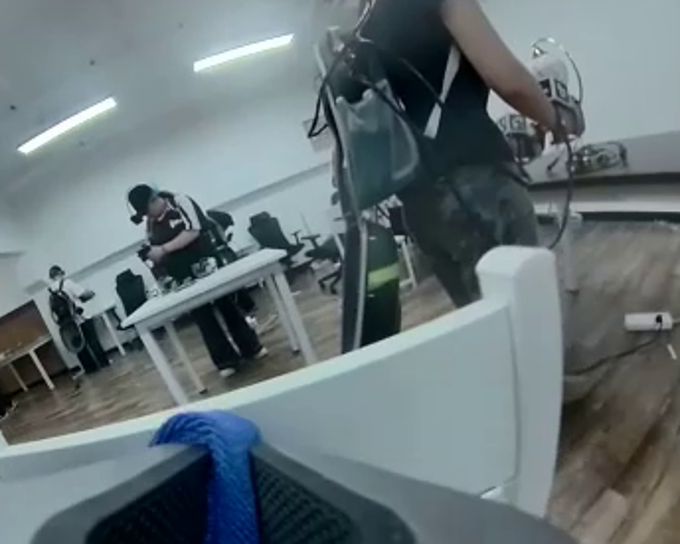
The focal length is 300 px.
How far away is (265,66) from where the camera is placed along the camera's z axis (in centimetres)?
397.1

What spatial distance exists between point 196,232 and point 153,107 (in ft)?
10.746

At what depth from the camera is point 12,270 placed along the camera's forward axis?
2633 millimetres

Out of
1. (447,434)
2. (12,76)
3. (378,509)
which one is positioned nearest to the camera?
(378,509)

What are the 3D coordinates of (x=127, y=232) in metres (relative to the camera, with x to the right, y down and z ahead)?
(-2.935, -0.629, 3.455)

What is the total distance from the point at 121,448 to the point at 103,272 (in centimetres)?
461.8

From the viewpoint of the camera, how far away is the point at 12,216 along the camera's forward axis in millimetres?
2598

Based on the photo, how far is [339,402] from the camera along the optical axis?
0.381 ft

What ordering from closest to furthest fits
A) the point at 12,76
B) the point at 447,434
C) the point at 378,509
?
the point at 378,509
the point at 447,434
the point at 12,76

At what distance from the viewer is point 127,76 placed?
2.623 m

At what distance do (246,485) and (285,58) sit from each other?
16.818ft

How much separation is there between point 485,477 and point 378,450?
2.47 inches

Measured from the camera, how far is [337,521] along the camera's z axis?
6.3 centimetres

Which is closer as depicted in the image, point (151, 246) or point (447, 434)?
point (447, 434)

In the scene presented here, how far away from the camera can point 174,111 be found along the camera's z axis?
143.98 inches

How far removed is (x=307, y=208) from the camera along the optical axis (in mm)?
4658

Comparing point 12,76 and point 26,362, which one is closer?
point 12,76

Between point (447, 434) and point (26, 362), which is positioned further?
point (26, 362)

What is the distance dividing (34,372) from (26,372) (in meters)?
0.157

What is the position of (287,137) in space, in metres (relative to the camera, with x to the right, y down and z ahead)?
(-0.720, -2.111, 4.451)

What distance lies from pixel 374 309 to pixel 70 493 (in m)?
0.572

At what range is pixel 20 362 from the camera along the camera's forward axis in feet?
8.883

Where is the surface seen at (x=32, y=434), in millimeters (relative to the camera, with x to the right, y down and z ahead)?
(-2808, 1587, 1568)
